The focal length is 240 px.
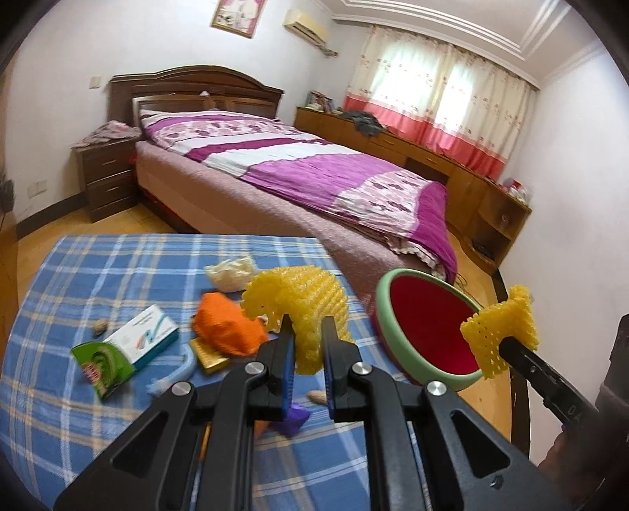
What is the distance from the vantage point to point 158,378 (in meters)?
0.198

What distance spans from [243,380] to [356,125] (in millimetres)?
3282

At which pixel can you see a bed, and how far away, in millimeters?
[299, 173], 973 millimeters

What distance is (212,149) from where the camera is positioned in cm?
117.3

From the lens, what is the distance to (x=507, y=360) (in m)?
0.131

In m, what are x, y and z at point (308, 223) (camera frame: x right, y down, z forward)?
(-0.012, -0.126, 0.825)

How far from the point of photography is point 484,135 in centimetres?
225.8

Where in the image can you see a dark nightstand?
[106, 177]

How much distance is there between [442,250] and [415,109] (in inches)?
115.80

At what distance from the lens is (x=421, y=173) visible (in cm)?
267.9

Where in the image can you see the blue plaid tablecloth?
[118,260]

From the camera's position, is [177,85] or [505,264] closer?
[177,85]

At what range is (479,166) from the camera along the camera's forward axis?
2477mm

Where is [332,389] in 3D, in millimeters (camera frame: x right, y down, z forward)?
(6, 40, 68)

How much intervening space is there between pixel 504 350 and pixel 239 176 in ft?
3.471

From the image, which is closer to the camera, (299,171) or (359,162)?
(299,171)

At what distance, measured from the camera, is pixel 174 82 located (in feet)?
4.454

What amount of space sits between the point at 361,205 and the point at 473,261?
1.999 meters

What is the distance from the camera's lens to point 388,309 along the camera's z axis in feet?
1.073

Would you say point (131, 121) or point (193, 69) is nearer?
point (131, 121)
